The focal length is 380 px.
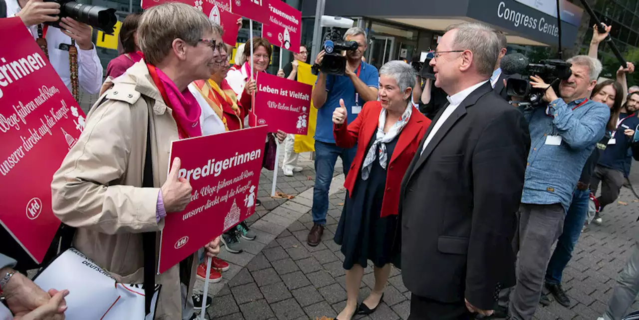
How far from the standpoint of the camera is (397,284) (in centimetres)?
367

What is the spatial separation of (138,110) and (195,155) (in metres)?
0.29

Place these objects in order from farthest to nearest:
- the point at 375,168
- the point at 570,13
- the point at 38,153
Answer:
the point at 570,13 → the point at 375,168 → the point at 38,153

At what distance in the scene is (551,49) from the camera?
15.3 meters

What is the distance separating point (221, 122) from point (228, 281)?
178 cm

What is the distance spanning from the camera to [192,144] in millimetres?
1600

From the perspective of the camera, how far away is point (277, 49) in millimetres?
13039

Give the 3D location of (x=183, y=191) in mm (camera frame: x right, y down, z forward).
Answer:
(-543, 124, 1532)

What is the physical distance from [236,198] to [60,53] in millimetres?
1585

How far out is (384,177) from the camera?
113 inches

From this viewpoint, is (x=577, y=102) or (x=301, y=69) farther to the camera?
(x=301, y=69)

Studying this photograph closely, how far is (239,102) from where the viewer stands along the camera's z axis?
422 cm

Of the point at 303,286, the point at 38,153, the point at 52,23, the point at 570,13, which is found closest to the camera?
the point at 38,153

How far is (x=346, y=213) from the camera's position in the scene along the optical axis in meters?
3.04

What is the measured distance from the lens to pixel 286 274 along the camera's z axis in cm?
356

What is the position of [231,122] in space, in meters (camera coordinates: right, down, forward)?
(-0.68, -0.29, 2.96)

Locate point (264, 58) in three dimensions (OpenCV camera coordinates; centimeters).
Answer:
(-64, -119, 451)

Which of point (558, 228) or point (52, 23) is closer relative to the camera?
point (52, 23)

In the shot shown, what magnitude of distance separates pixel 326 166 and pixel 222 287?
5.45 ft

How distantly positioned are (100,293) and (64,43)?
1.89m

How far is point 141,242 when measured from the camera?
1.67 meters

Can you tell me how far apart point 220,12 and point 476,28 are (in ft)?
9.07

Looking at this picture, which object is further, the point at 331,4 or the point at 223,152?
the point at 331,4
